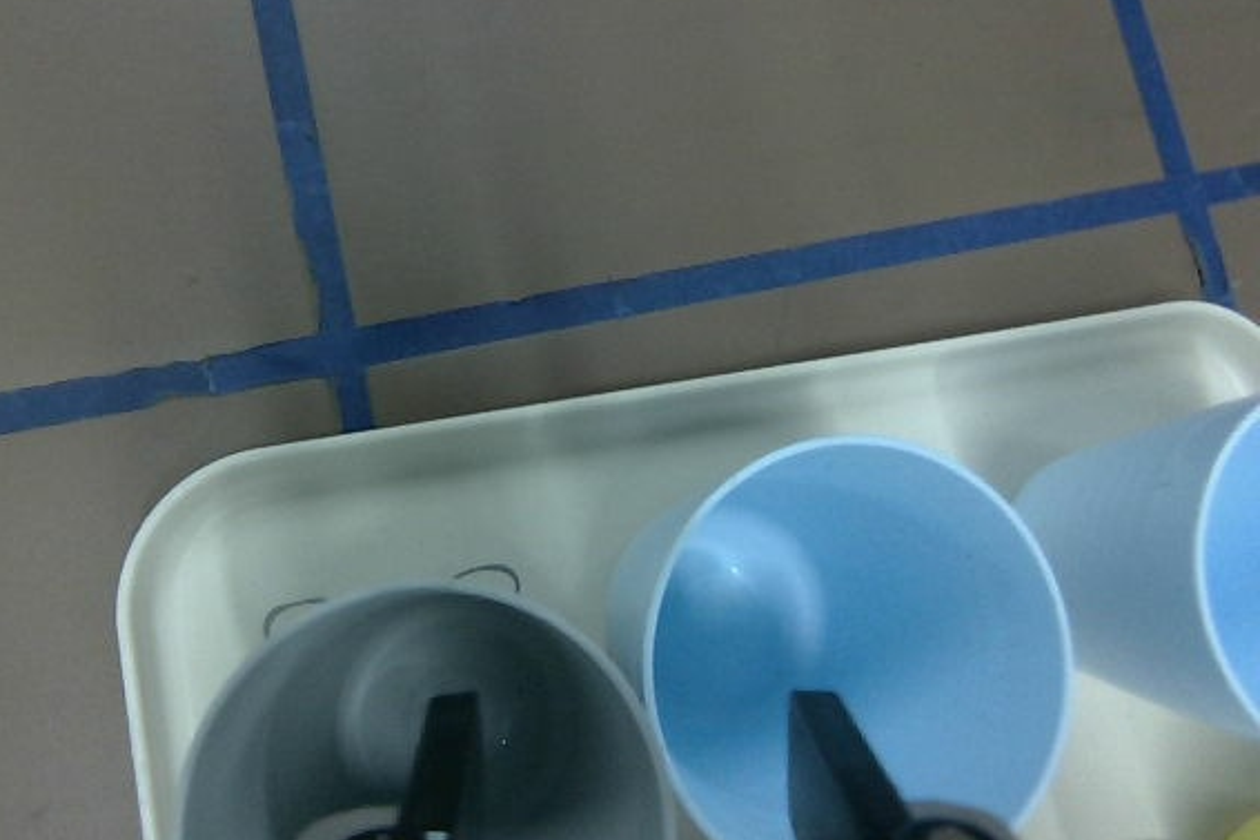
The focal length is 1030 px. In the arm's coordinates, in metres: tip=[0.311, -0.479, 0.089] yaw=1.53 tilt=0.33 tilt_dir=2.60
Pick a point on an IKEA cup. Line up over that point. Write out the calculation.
IKEA cup: at (855, 567)
Where the gripper would land: (594, 721)
Gap right in the picture ~ 0.063 m
Gap up in the picture ~ 0.027 m
Picture right, in the arm's axes = (cos(yaw), sin(yaw)) = (cos(1.53), sin(1.53)) = (0.041, 0.999)
Picture up, in the arm's axes = (-sin(yaw), cos(yaw)) = (-0.999, 0.041)
Move = gap right * picture right + gap up * picture up = 0.063 * (0.041, 0.999) + 0.027 * (-0.999, 0.041) = (-0.024, 0.064) m
Target = tip + move = (0.311, -0.479) + (-0.024, 0.064) = (0.287, -0.415) m
Length of the move = sqrt((-0.024)**2 + 0.064**2) = 0.068 m
Already lined up (within 0.02 m)? 0.068 >= 0.02, so no
